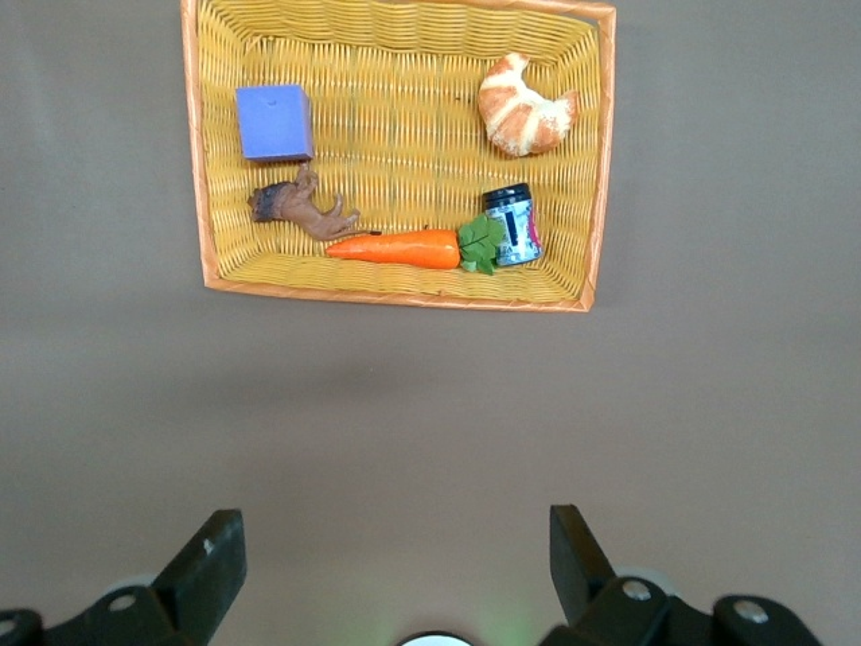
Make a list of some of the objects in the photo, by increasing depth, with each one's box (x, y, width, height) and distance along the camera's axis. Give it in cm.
- blue box: [237, 85, 76, 77], 48.4 cm
- croissant: [478, 52, 100, 104], 50.2 cm
- blue jar: [483, 183, 59, 83], 52.2 cm
- brown animal figurine: [248, 163, 119, 78], 53.0 cm
- yellow wicker basket: [182, 0, 433, 311], 53.6 cm
- orange carrot: [326, 229, 134, 40], 54.3 cm

